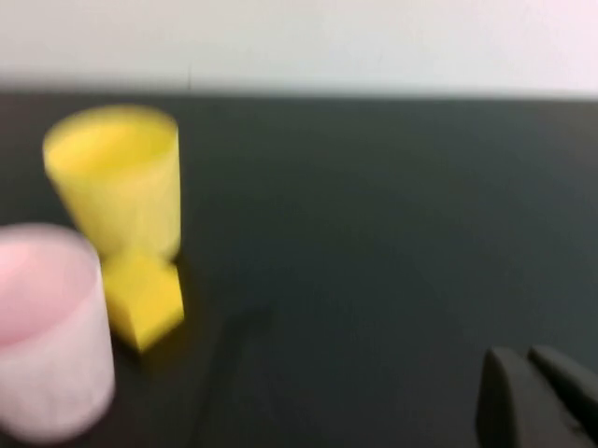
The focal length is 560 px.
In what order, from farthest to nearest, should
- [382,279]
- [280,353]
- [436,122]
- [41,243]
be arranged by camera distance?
[436,122] → [382,279] → [280,353] → [41,243]

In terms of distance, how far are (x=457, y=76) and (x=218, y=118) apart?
0.229 meters

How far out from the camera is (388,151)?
44.8cm

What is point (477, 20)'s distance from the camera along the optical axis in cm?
50.3

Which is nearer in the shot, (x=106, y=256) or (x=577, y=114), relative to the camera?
(x=106, y=256)

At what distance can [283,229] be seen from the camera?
1.235ft

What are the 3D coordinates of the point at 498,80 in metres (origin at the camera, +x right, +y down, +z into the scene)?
(0.194, -0.141, 0.534)

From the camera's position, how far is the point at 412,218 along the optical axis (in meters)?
0.390

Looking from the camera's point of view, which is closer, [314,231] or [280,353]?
[280,353]

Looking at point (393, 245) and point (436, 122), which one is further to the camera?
point (436, 122)

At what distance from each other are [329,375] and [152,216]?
0.132 meters

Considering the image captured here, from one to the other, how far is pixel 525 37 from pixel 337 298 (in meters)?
0.332

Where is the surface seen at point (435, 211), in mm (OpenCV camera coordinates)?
(101, -13, 397)

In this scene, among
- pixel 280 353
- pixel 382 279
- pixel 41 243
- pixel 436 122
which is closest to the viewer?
pixel 41 243

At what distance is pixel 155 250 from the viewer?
341 mm

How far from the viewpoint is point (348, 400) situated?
28.7 centimetres

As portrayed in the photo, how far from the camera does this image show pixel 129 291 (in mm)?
290

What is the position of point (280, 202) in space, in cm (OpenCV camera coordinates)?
(-0.8, -2.0, 39.7)

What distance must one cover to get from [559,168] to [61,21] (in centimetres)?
44.1

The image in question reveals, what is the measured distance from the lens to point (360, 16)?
498mm

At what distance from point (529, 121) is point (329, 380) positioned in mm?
320

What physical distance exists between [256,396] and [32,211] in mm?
205

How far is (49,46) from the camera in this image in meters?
0.525
